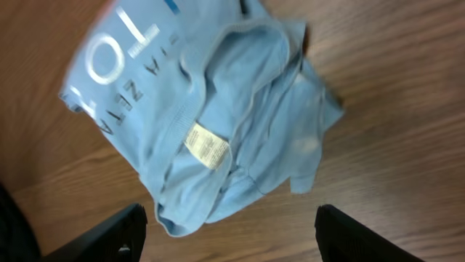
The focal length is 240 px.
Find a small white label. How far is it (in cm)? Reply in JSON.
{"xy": [207, 146], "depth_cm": 18.2}
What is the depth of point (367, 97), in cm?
17.3
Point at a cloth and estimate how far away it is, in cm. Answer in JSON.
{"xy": [215, 72], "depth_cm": 17.2}
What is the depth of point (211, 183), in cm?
18.7
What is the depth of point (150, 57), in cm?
19.6
